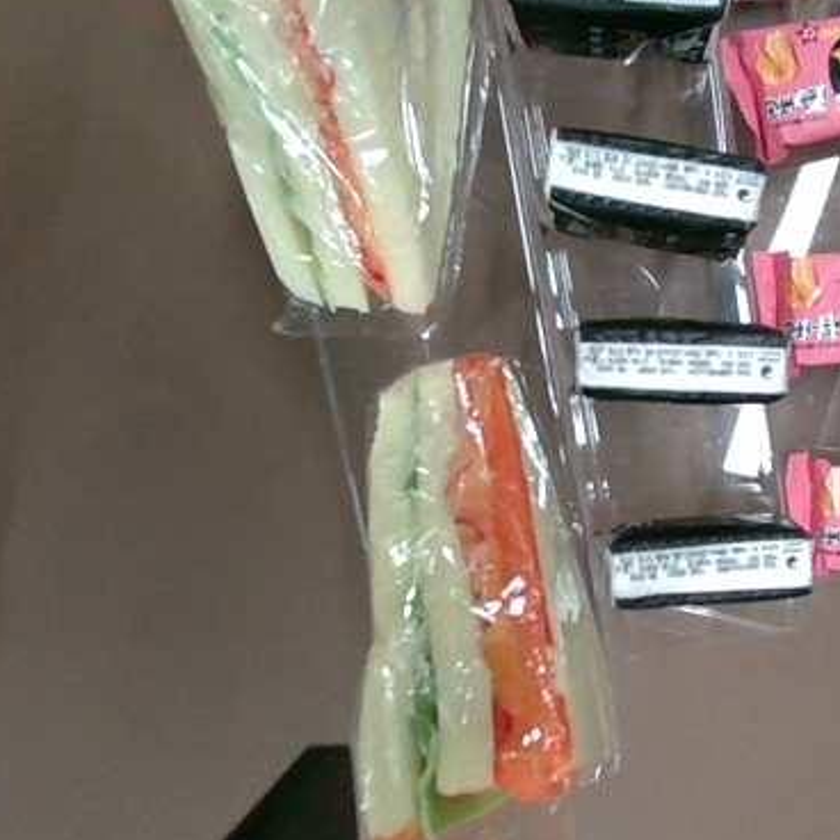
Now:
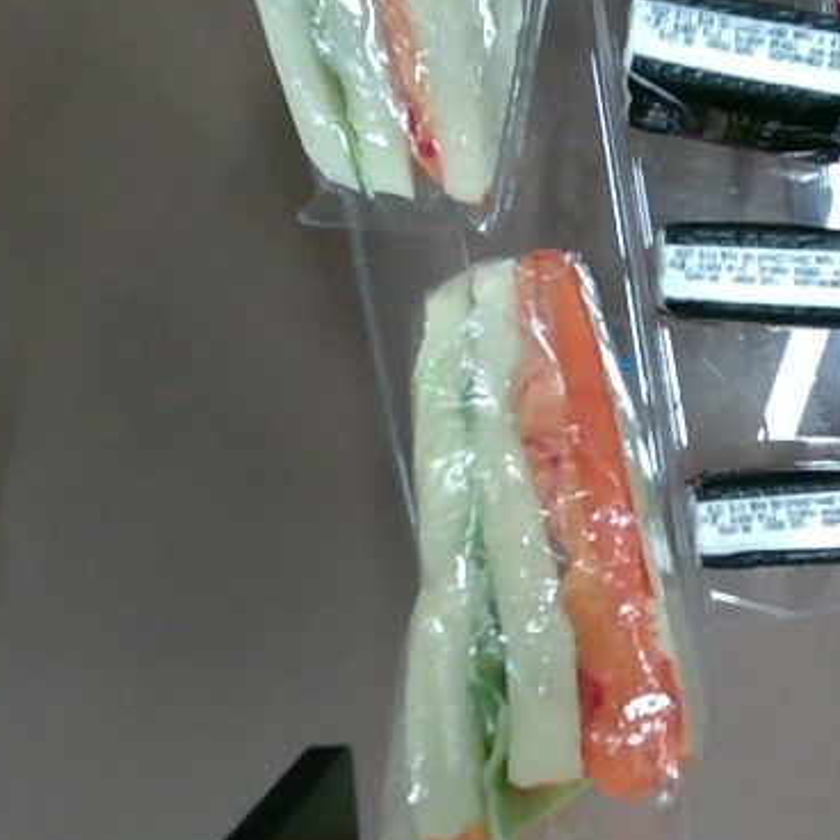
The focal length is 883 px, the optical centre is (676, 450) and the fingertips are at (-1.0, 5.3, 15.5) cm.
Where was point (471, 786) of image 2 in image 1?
[408, 795]
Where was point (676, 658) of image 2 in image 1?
[572, 692]
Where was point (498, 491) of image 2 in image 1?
[434, 564]
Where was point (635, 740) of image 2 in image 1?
[536, 759]
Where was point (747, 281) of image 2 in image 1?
[649, 372]
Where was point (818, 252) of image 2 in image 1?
[708, 346]
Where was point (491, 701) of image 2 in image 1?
[425, 730]
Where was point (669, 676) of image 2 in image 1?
[564, 708]
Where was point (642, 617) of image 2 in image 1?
[544, 662]
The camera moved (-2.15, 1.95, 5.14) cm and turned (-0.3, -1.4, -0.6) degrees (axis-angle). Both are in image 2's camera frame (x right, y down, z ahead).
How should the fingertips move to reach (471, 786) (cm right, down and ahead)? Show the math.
Match in image 1: (408, 795)
Lens distortion: small
Corrected for the turn = (408, 795) rotated by (0.3, 1.4, 0.6) degrees = (428, 785)
Disparity in x = 428 - 471 = -43 px
Pixels from centre = 428 - 676 = -248 px
Depth = (focal length * move right - pixels from centre * move ahead) / disparity = (883 * (-2.15) - (-248) * 5.14) / (-43) = (-1898.45 - (-1274.72)) / (-43) = -623.73 / (-43) = 14.5 cm
Right of the camera = (x - centre x) * depth / focal length = (471 - 676) * 14.5 / 883 = -3.4 cm
Down from the camera = (y - centre y) * depth / focal length = (786 - 450) * 14.5 / 883 = 5.5 cm
Offset = (right, down, depth) - fingertips = (-3.4, 5.5, 14.5) - (-1.0, 5.3, 15.5) = (-2.4, 0.2, -1.0) cm
Is that point where the fingertips would close? maybe
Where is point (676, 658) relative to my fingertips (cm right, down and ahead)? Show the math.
Match in image 1: (572, 692)
Lens distortion: small
Corrected for the turn = (572, 692) rotated by (0.3, 1.4, 0.6) degrees = (591, 685)
Disparity in x = 591 - 676 = -85 px
Pixels from centre = 591 - 676 = -85 px
Depth = (focal length * move right - pixels from centre * move ahead) / disparity = (883 * (-2.15) - (-85) * 5.14) / (-85) = (-1898.45 - (-436.9)) / (-85) = -1461.55 / (-85) = 17.2 cm
Right of the camera = (x - centre x) * depth / focal length = (676 - 676) * 17.2 / 883 = 0.0 cm
Down from the camera = (y - centre y) * depth / focal length = (658 - 450) * 17.2 / 883 = 4.1 cm
Offset = (right, down, depth) - fingertips = (0.0, 4.1, 17.2) - (-1.0, 5.3, 15.5) = (1.0, -1.2, 1.7) cm
Is that point where the fingertips would close? no
